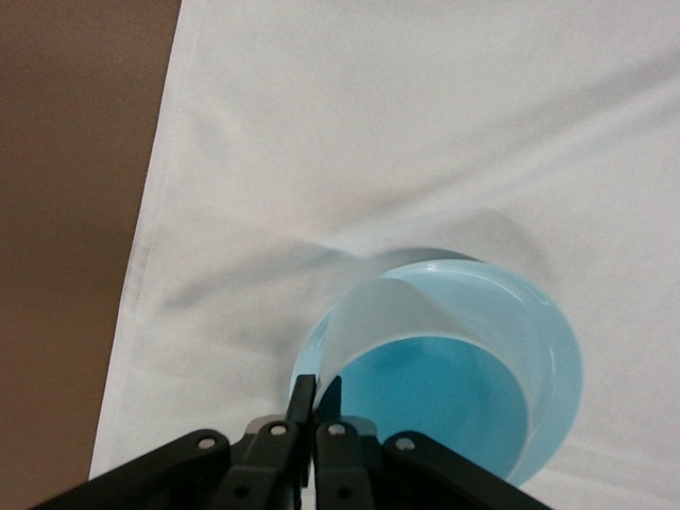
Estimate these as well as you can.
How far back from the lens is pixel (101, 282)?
24.8 centimetres

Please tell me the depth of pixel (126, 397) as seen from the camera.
27.0 centimetres

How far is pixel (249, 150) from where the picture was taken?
23.1 centimetres

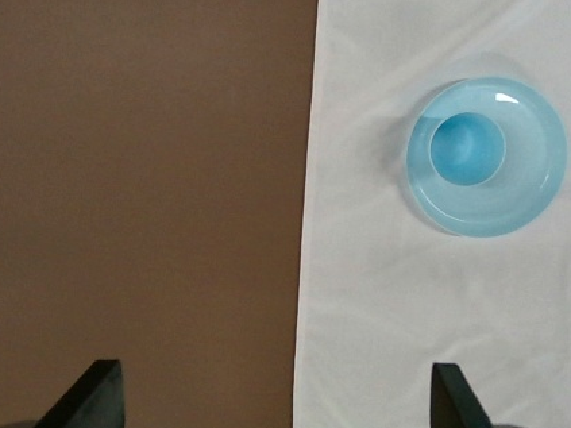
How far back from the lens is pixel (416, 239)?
62.3 centimetres

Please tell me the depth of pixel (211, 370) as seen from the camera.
67.8 centimetres

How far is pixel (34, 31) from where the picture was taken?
59.8 centimetres

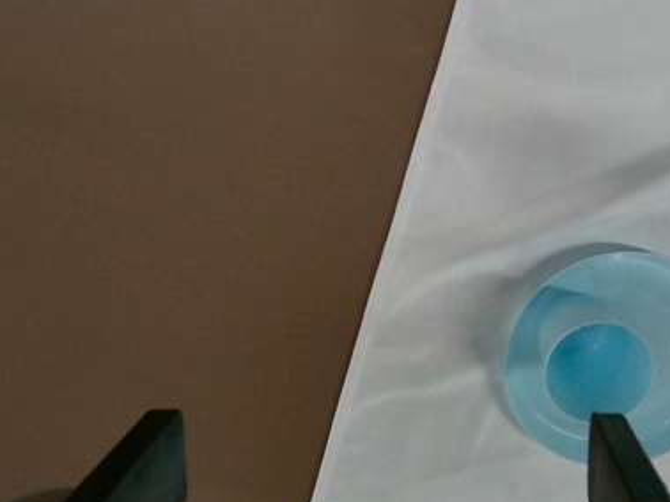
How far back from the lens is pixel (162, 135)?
52.4 centimetres

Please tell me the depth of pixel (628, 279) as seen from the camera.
51.6 centimetres

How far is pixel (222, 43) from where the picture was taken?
50.0 centimetres

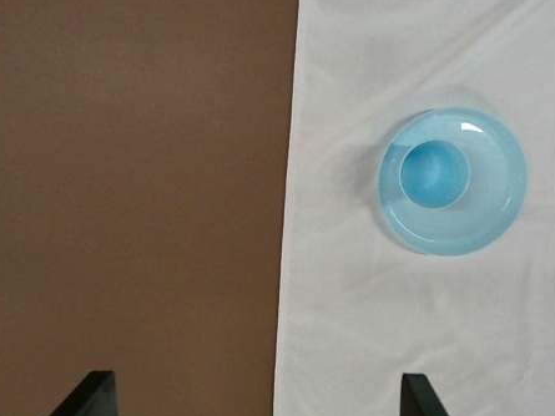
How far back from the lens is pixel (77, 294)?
64.7 centimetres

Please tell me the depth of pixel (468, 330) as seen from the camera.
63.4 centimetres

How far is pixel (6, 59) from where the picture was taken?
60.0 centimetres

